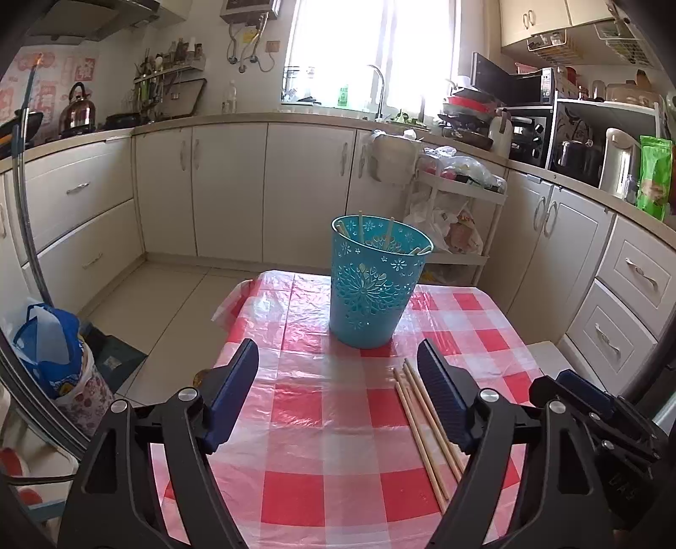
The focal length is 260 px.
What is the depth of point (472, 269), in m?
1.067
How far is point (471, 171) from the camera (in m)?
0.769
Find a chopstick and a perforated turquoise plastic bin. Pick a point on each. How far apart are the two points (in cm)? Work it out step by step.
Chopstick: at (397, 386), depth ≈ 30.4 cm
Perforated turquoise plastic bin: at (374, 283), depth ≈ 29.9 cm
Difference across the image ≈ 13.6 cm
Depth difference = 30.4 - 29.9 = 0.5 cm
Straight-line distance = sqrt(difference across the image^2 + depth difference^2) = sqrt(13.6^2 + 0.5^2) = 13.6 cm
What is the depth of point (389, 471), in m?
0.202
